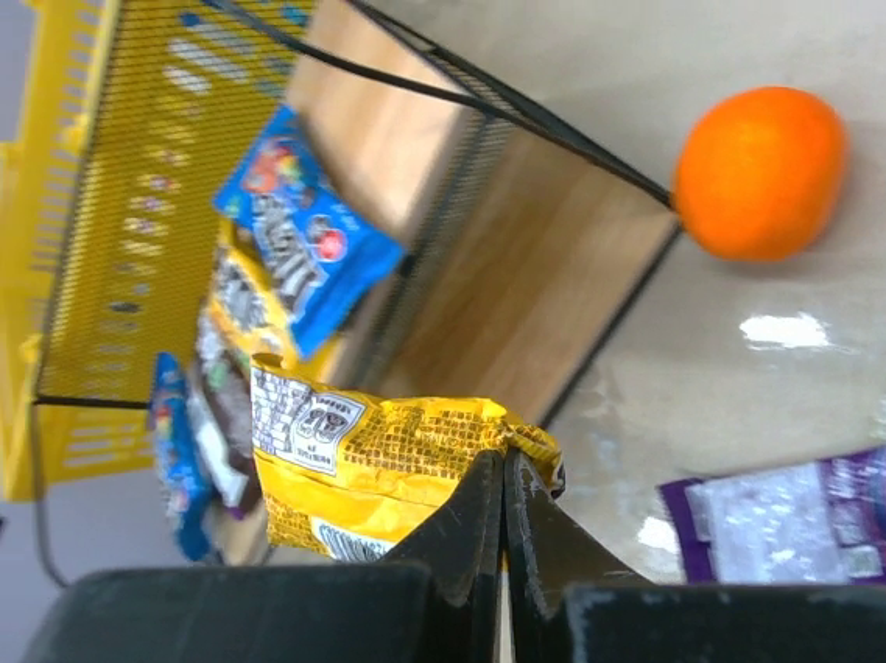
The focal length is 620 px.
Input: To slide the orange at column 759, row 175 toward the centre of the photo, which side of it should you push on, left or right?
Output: Right
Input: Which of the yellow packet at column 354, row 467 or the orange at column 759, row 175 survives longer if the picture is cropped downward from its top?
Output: The yellow packet
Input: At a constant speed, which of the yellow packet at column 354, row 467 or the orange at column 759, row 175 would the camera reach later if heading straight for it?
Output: The orange
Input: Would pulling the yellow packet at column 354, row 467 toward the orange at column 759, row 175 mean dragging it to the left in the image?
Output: No
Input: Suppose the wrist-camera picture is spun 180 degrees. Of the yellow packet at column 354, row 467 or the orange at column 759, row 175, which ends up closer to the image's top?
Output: The yellow packet
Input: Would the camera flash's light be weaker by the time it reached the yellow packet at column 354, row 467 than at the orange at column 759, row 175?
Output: No
